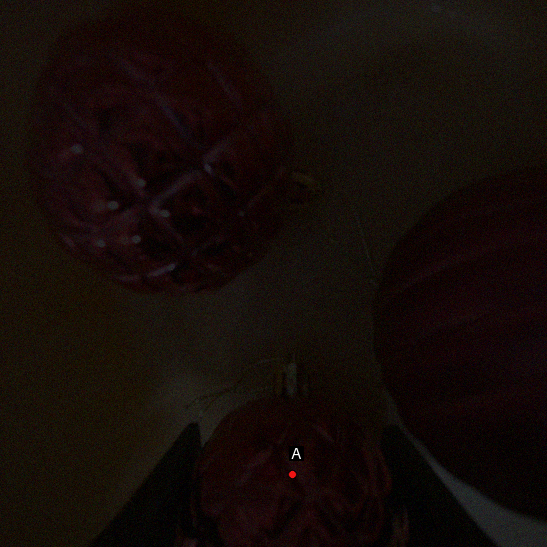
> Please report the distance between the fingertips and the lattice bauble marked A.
Approx. 1.5 inches
